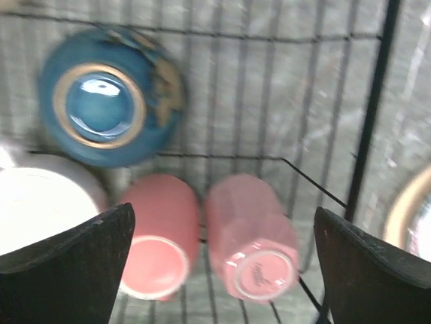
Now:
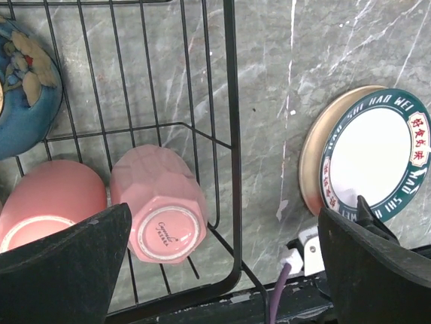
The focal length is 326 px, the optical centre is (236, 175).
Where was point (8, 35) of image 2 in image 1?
[155, 61]
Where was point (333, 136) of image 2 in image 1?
[430, 195]
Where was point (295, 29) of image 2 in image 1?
[414, 81]
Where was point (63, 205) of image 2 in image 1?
[171, 226]
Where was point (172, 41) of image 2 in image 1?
[289, 77]
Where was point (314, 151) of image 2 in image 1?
[407, 207]
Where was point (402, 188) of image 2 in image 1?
out of view
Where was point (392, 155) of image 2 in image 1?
out of view
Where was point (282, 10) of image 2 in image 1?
[404, 61]
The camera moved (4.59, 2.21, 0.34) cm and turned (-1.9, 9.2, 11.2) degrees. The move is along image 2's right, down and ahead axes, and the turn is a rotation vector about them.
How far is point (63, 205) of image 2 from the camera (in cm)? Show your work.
Match in image 1: (171, 226)
Lens distortion: small
With the camera's turn undone = (171, 226) rotated by (1.9, -9.2, -11.2) degrees = (126, 234)
Disparity in x = 126 − 63 = 63 px
Pixels from centre = 126 − 236 = -110 px
Depth = (focal length × move right − pixels from centre × move ahead) ÷ disparity = (326 × 4.59 − (-110) × 0.34) ÷ 63 = (1496.34 − (-37.4)) ÷ 63 = 1533.74 ÷ 63 = 24.3 cm
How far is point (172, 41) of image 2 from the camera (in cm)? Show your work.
Match in image 1: (289, 77)
Lens distortion: small
With the camera's turn undone = (289, 77) rotated by (1.9, -9.2, -11.2) degrees = (216, 63)
Disparity in x = 216 − 172 = 44 px
Pixels from centre = 216 − 236 = -20 px
Depth = (focal length × move right − pixels from centre × move ahead) ÷ disparity = (326 × 4.59 − (-20) × 0.34) ÷ 44 = (1496.34 − (-6.8)) ÷ 44 = 1503.14 ÷ 44 = 34.2 cm
